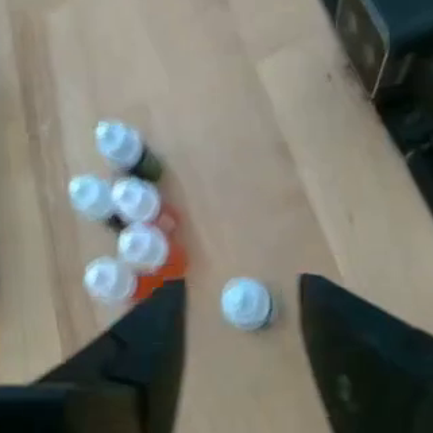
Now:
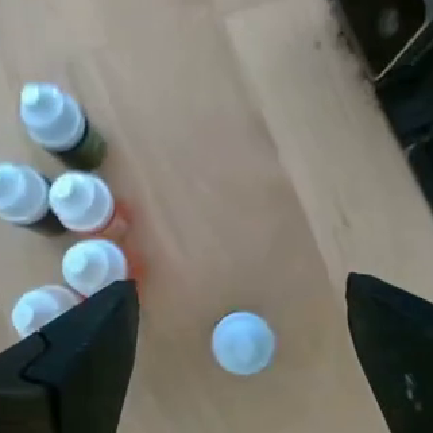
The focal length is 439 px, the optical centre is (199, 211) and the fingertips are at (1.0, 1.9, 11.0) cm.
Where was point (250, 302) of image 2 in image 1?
[266, 280]
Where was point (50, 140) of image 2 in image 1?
[117, 162]
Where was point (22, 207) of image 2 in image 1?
[96, 209]
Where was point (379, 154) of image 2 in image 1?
[381, 161]
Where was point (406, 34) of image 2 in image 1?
[379, 64]
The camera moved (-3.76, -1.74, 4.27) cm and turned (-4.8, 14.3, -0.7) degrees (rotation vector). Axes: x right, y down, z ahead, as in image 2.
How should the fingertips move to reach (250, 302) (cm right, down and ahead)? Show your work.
In image 1: (266, 280)
Lens distortion: small
Without the rotation = (266, 280) rotated by (4.8, -14.3, 0.7) degrees = (155, 242)
Parallax in x = 155 − 250 = -95 px
Pixels from centre = 155 − 199 = -44 px
Depth = (focal length × move right − pixels from centre × move ahead) ÷ parallax = (439 × (-3.76) − (-44) × 4.27) ÷ (-95) = (-1650.64 − (-187.88)) ÷ (-95) = -1462.76 ÷ (-95) = 15.4 cm
Right of the camera = (x − centre x) × depth ÷ focal length = (250 − 199) × 15.4 ÷ 439 = 1.8 cm
Down from the camera = (y − centre y) × depth ÷ focal length = (302 − 211) × 15.4 ÷ 439 = 3.2 cm
Offset = (right, down, depth) − fingertips = (1.8, 3.2, 15.4) − (1.0, 1.9, 11.0) = (0.8, 1.3, 4.4) cm
If I closed now, would that point be between the fingertips? no
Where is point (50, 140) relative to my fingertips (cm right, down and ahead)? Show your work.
In image 1: (117, 162)
Lens distortion: small
Without the rotation = (117, 162) rotated by (4.8, -14.3, 0.7) degrees = (-6, 117)
Parallax in x = -6 − 50 = -56 px
Pixels from centre = -6 − 199 = -205 px
Depth = (focal length × move right − pixels from centre × move ahead) ÷ parallax = (439 × (-3.76) − (-205) × 4.27) ÷ (-56) = (-1650.64 − (-875.35)) ÷ (-56) = -775.29 ÷ (-56) = 13.8 cm
Right of the camera = (x − centre x) × depth ÷ focal length = (50 − 199) × 13.8 ÷ 439 = -4.7 cm
Down from the camera = (y − centre y) × depth ÷ focal length = (140 − 211) × 13.8 ÷ 439 = -2.2 cm
Offset = (right, down, depth) − fingertips = (-4.7, -2.2, 13.8) − (1.0, 1.9, 11.0) = (-5.7, -4.1, 2.8) cm
If I closed now, would that point be between the fingertips? no
